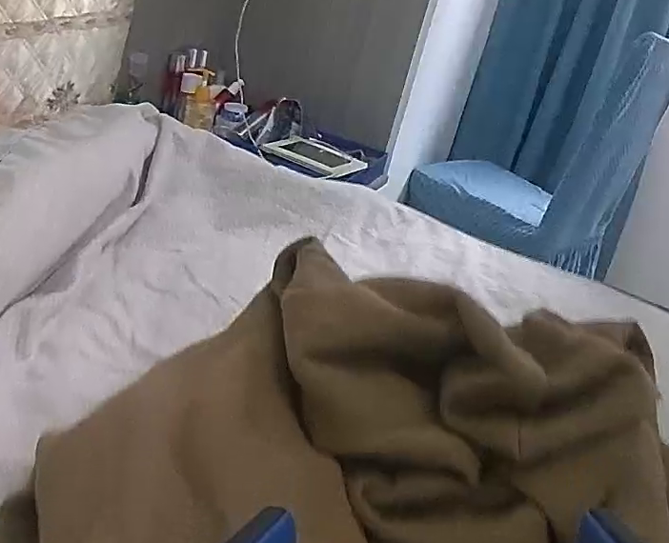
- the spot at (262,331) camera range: 53.4 cm.
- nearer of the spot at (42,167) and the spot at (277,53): The spot at (42,167).
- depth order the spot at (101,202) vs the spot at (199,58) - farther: The spot at (199,58).
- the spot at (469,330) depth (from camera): 46.9 cm.
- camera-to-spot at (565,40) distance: 214.2 cm.
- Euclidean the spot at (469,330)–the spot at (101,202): 42.1 cm.
